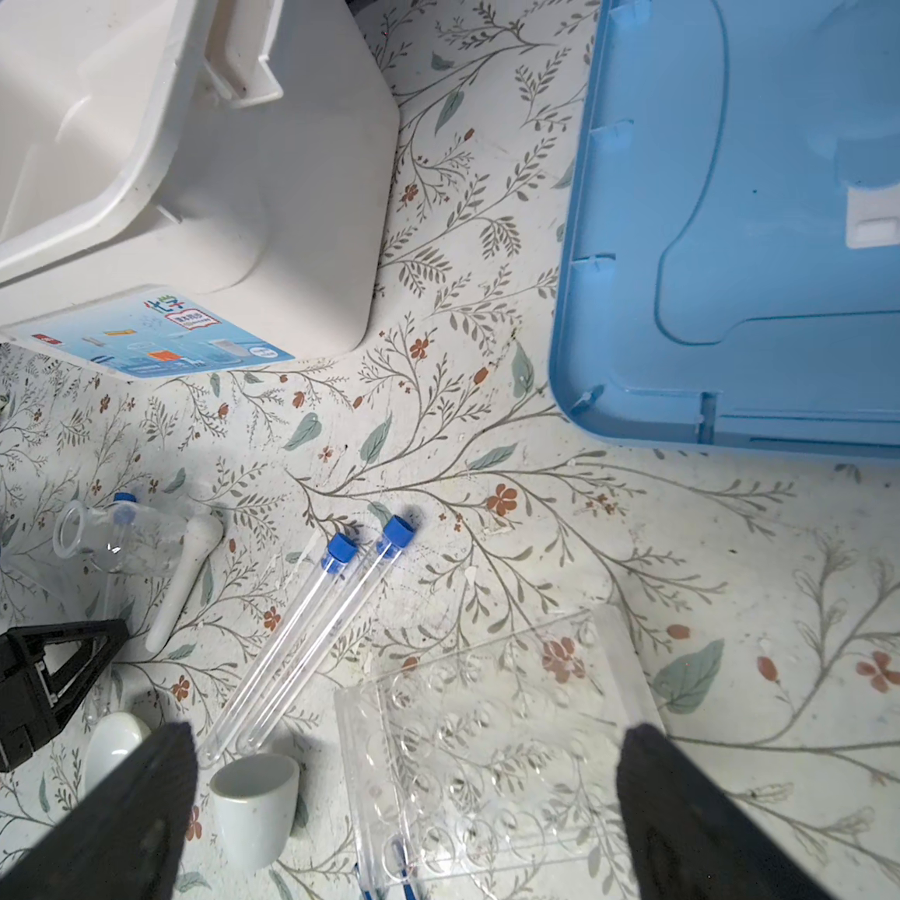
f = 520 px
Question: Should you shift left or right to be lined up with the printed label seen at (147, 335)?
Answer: Looks like left.

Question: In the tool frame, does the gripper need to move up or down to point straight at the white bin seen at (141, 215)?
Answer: The gripper should go up.

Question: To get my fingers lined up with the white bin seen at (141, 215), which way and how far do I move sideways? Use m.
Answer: That's 0.102m left.

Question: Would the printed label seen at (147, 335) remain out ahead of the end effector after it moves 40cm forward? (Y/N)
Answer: N

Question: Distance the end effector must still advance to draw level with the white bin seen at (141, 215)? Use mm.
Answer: Something like 165mm.

